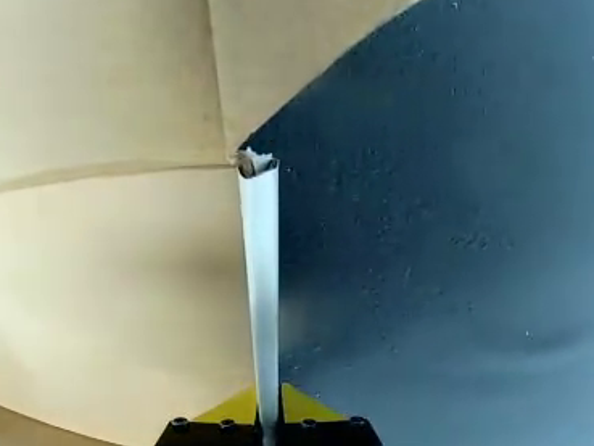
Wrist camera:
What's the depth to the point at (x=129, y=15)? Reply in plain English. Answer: Relative to the camera, the point at (x=129, y=15) sits at a depth of 8.8 centimeters.
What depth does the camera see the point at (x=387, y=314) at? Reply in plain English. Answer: From where the picture was taken, the point at (x=387, y=314) is about 12.7 centimeters away.
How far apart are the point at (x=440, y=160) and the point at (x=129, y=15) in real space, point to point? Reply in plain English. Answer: From the point at (x=440, y=160) to the point at (x=129, y=15) it is 11.7 centimeters.
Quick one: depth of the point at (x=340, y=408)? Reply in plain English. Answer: From the lens, the point at (x=340, y=408) is about 14.1 centimeters away.
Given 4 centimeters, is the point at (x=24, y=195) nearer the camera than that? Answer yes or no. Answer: No.
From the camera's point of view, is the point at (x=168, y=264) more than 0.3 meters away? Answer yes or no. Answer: No.
